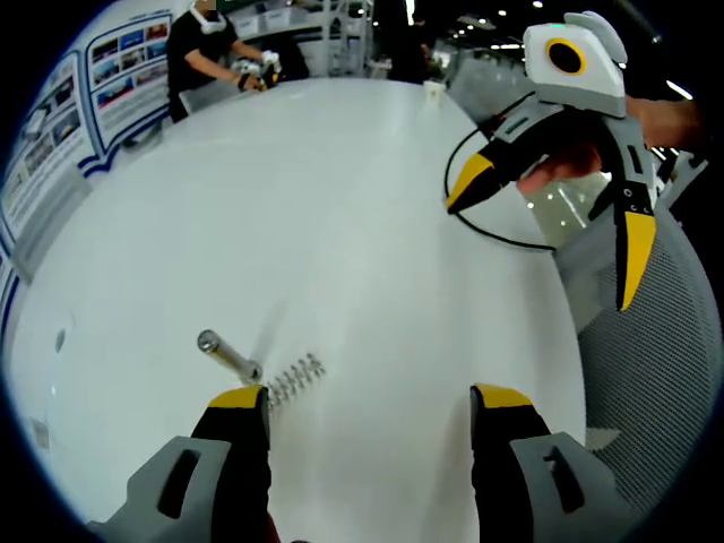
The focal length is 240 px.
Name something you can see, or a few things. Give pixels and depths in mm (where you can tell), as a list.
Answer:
- short metal pin [225,353]: 97 mm
- person [209,51]
- small spring [294,379]: 134 mm

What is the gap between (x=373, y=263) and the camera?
192mm

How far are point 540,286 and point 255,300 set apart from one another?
0.250 m

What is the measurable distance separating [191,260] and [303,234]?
11.5cm

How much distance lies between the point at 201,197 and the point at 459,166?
1.206 ft

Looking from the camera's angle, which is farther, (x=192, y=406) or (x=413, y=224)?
(x=413, y=224)

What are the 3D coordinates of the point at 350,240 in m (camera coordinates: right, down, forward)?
(-0.014, -0.031, 0.206)

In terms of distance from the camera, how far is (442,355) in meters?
0.147

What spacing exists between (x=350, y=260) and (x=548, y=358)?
183 mm

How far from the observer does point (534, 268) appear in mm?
200

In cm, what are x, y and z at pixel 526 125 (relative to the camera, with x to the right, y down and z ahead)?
(11.3, -10.7, 11.5)

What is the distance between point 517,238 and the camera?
8.88 inches

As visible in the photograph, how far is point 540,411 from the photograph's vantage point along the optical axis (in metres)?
0.119

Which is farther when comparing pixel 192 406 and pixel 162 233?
pixel 162 233

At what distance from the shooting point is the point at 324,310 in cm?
16.4

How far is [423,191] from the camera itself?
26.1cm

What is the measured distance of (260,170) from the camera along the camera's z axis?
28.3cm

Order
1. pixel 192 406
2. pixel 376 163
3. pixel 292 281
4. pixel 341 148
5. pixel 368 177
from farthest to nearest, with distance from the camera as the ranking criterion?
1. pixel 341 148
2. pixel 376 163
3. pixel 368 177
4. pixel 292 281
5. pixel 192 406
